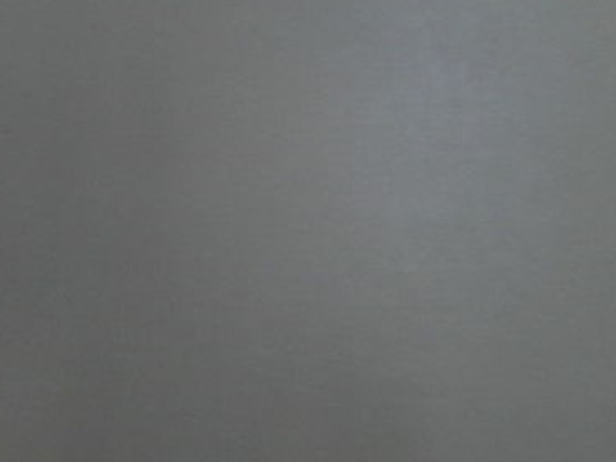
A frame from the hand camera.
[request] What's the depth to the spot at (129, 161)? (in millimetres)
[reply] Approx. 364 mm
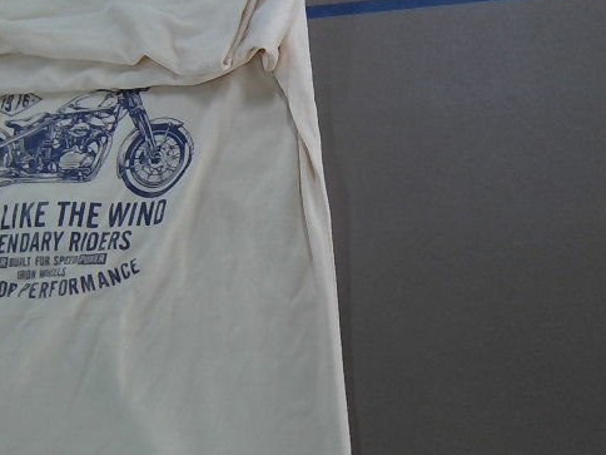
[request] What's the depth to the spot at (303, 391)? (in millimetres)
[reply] Approx. 319 mm
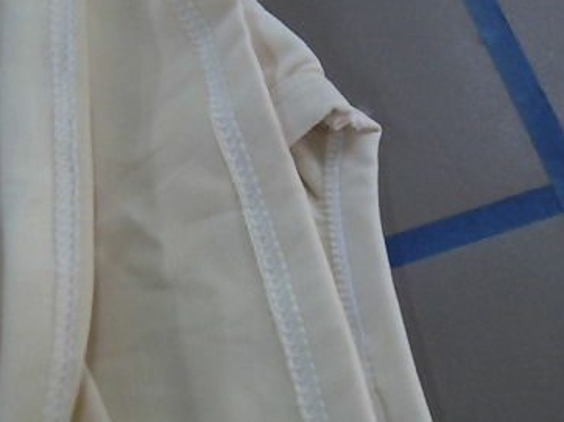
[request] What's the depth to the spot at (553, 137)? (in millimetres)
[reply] Approx. 205 mm
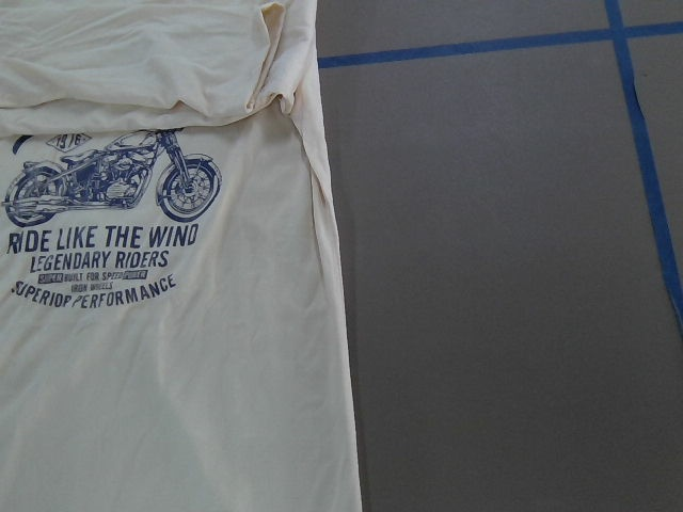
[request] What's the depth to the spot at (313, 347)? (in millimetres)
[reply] Approx. 326 mm
